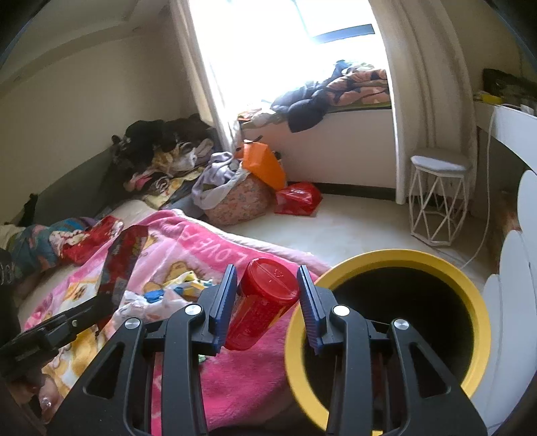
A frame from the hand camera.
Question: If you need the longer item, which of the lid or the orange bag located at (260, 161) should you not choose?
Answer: the lid

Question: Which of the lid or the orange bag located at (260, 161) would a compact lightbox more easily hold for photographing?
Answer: the lid

